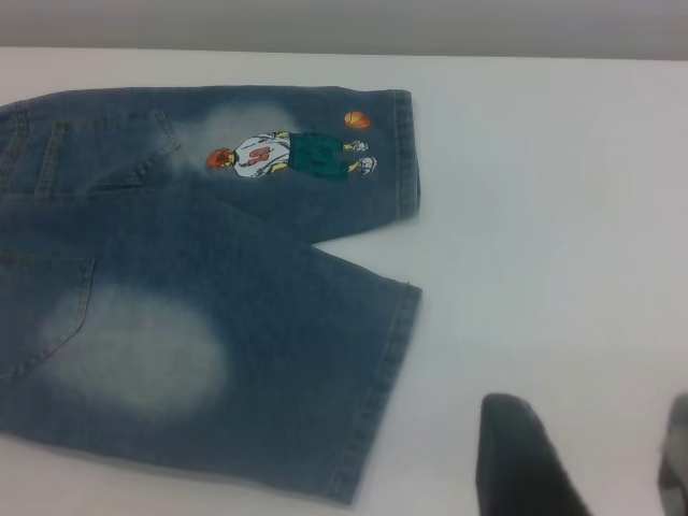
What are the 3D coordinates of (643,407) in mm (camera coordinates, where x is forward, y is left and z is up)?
(406, -188, -89)

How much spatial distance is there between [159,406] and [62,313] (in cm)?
11.4

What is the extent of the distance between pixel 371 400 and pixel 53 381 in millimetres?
223

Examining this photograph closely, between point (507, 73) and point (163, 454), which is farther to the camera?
point (507, 73)

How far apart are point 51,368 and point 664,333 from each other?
41.9cm

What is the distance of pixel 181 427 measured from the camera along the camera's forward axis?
43.1cm

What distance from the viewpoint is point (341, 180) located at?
1.782 ft

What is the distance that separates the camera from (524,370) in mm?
432

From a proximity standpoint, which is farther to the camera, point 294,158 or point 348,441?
point 294,158

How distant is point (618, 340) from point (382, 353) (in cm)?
15.6

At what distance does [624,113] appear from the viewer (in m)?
0.560

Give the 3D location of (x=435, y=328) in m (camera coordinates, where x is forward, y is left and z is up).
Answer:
(0.457, -0.068, -0.045)

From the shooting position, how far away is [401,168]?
21.55 inches

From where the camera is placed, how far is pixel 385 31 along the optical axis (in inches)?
27.61

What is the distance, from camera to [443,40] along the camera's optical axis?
27.34 inches

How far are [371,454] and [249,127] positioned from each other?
1.061ft

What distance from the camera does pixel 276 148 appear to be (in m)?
0.574

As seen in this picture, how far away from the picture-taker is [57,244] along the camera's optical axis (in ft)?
1.738

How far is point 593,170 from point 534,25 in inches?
8.39

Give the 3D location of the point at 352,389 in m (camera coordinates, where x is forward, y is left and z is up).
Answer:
(0.432, -0.009, -0.083)
